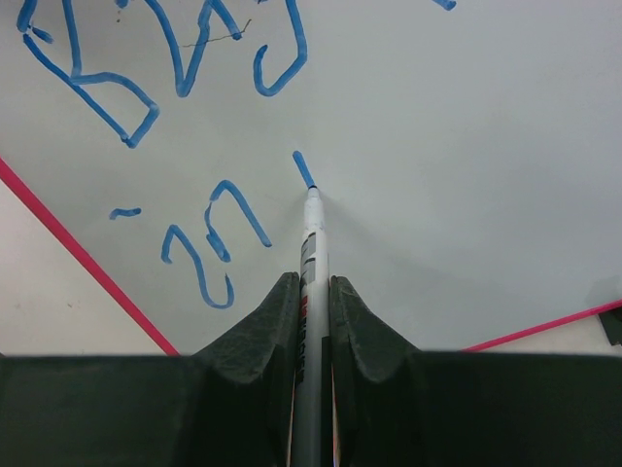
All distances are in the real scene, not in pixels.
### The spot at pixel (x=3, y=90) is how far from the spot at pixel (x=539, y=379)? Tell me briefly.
Close to 7.0 inches.

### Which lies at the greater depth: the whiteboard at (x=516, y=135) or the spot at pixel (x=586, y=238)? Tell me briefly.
Farther: the spot at pixel (x=586, y=238)

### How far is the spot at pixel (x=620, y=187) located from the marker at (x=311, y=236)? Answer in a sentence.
That's roughly 6.3 inches.

